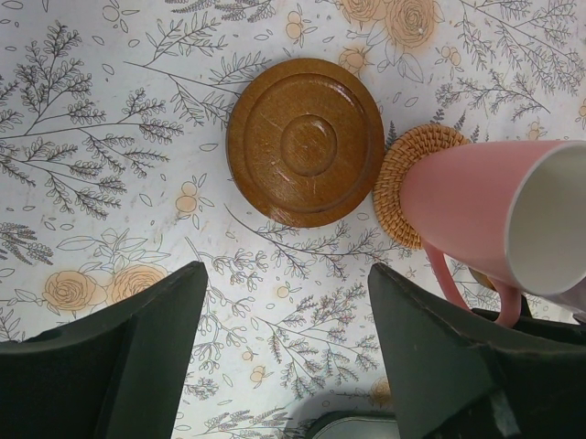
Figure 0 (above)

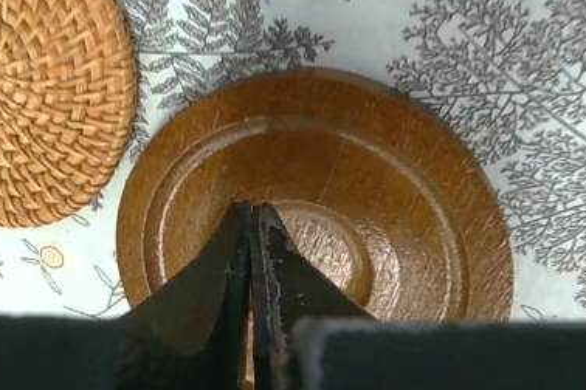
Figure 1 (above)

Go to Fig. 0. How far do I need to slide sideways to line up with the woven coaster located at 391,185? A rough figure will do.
Approximately 0.08 m to the right.
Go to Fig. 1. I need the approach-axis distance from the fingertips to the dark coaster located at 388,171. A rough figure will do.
Around 0.01 m to go.
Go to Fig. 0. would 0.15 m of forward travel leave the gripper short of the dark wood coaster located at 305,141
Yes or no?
No
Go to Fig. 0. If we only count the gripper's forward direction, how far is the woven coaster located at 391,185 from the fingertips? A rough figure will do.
0.11 m from the fingertips.
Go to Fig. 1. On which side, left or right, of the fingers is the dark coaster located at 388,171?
Looks like right.
